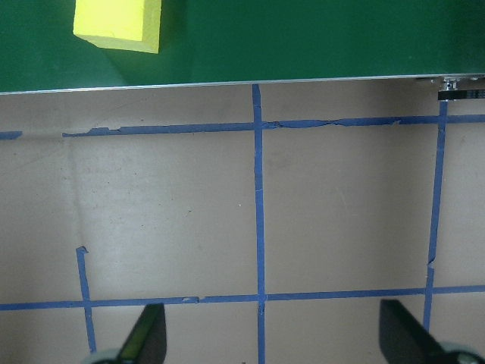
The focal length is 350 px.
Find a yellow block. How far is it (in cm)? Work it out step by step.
Pixel: (117, 23)
Endpoints: (73, 26), (160, 26)
Apparent size = 160 - 73 = 87 px
Real size: about 8.0 cm
Depth = focal length * real size / apparent size = 350 * 8.0 / 87 = 32.2 cm
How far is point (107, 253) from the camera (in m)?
0.510
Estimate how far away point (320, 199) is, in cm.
49.7
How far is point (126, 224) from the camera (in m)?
0.502
